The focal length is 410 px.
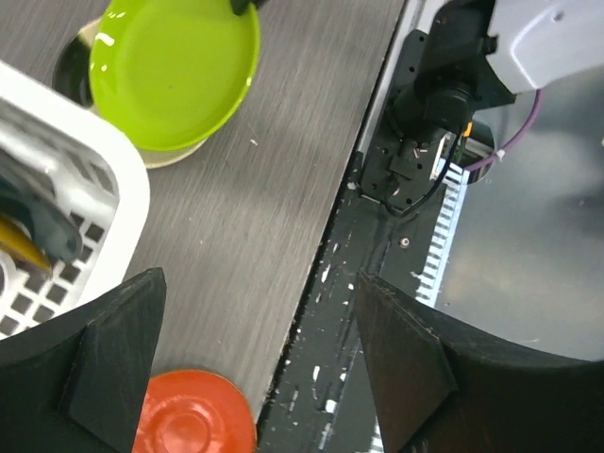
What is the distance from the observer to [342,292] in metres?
0.406

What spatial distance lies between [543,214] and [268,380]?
35.6cm

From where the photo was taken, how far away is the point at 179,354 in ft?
1.169

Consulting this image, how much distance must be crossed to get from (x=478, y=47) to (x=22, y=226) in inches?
12.83

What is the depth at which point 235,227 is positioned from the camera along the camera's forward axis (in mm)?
386

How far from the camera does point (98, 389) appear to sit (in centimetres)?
8.7

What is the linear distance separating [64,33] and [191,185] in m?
0.188

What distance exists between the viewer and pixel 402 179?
430mm

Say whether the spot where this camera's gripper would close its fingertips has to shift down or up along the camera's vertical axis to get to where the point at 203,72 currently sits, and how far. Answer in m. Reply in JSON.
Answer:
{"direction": "up", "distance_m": 0.137}

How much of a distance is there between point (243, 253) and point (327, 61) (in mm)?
224

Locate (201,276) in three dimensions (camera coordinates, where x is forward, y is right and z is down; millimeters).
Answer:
(371, -93, 47)

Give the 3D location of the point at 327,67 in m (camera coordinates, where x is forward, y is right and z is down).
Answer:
(0.437, 0.027, -0.169)

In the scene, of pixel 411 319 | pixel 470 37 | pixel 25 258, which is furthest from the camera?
pixel 470 37

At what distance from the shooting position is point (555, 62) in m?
0.286

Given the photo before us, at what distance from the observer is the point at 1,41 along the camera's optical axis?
0.349 meters

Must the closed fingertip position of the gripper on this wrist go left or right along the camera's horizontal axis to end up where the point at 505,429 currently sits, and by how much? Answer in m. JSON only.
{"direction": "right", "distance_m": 0.047}

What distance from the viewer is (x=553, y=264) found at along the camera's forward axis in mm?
476

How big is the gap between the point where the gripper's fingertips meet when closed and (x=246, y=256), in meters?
0.240

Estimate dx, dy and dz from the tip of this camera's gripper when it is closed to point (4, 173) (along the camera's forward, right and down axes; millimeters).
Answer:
(27, -121, -43)

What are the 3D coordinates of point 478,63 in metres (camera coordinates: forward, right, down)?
(0.303, 0.126, -0.117)

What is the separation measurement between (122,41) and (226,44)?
0.094m

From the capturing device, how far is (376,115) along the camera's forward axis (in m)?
0.445

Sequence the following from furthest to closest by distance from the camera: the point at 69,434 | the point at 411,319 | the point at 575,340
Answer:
the point at 575,340 > the point at 411,319 > the point at 69,434

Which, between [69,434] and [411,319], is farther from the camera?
[411,319]

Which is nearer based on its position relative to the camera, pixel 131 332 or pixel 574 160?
pixel 131 332

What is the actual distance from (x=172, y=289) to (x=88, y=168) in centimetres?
14.0

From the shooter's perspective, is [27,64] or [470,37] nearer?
[470,37]
